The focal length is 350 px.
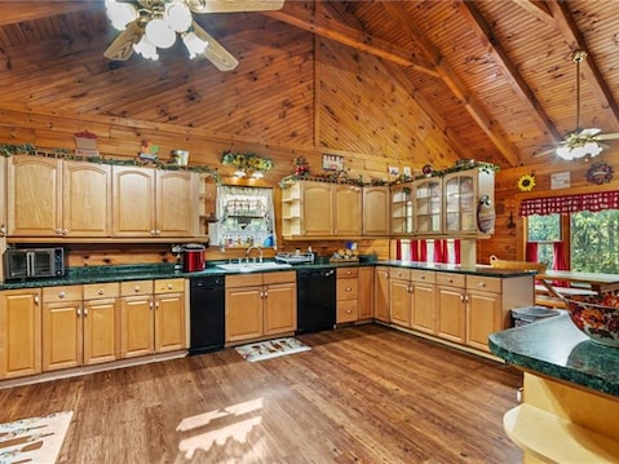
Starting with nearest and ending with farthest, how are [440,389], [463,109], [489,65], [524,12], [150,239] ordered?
[440,389]
[150,239]
[524,12]
[489,65]
[463,109]

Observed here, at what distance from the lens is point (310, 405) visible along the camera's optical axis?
9.28ft

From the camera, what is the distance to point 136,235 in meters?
3.89

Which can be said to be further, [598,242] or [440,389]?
[598,242]

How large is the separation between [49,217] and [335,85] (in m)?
4.51

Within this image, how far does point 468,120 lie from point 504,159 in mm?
1127

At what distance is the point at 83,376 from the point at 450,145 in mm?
7101

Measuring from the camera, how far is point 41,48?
3.87 meters

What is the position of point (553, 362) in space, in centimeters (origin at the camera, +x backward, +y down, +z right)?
(-106, 38, 71)

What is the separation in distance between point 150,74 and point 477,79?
5.09 meters

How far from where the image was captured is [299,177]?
200 inches

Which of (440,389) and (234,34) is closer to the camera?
(440,389)

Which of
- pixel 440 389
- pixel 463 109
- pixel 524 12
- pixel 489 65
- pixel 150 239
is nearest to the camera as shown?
pixel 440 389

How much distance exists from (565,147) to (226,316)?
14.8ft

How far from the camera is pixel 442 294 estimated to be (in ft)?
14.3

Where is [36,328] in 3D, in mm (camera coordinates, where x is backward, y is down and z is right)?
(-3154, 882, -2486)

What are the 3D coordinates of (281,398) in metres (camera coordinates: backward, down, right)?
(-2.94, 1.38, -0.24)

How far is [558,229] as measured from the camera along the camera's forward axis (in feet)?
21.6

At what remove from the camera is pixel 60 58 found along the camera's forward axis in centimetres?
397

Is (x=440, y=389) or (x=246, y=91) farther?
(x=246, y=91)

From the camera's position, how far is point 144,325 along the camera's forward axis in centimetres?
363

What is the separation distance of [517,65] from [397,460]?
579cm

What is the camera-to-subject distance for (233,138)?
196 inches
